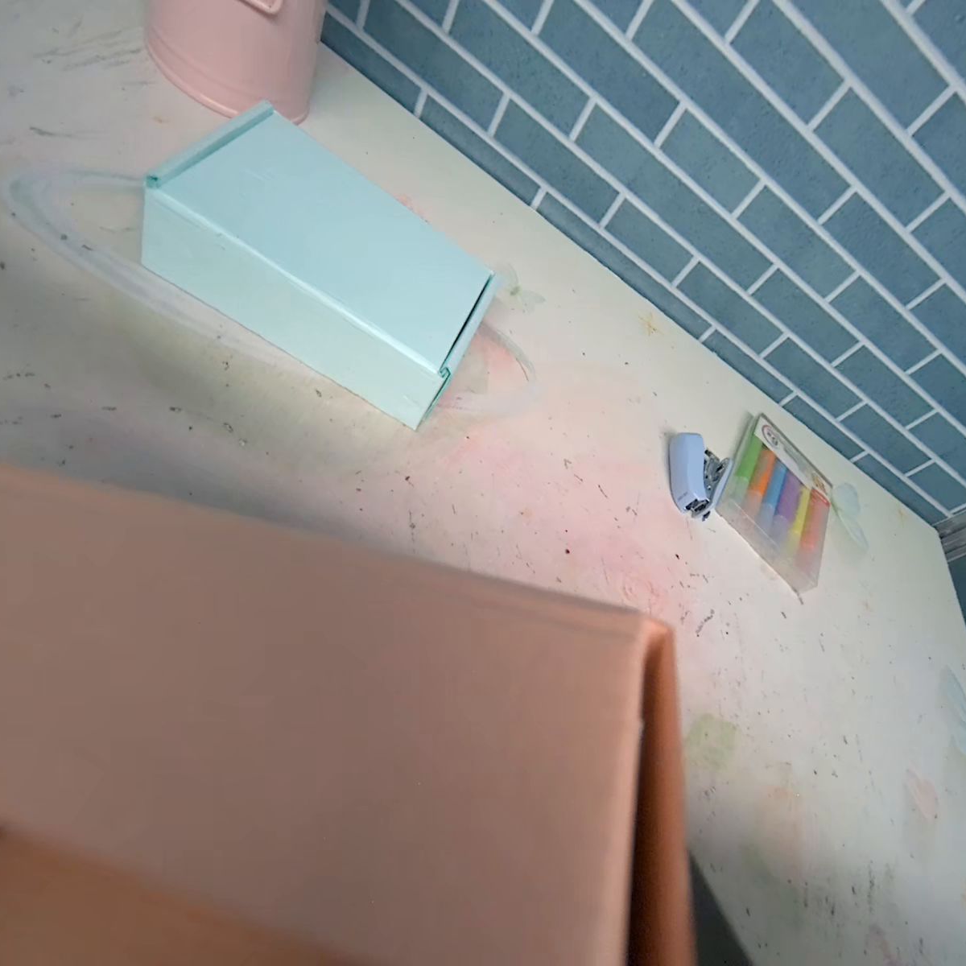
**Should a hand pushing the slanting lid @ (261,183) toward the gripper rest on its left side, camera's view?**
yes

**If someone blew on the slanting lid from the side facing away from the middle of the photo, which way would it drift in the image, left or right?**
right

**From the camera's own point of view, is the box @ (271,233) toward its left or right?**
left

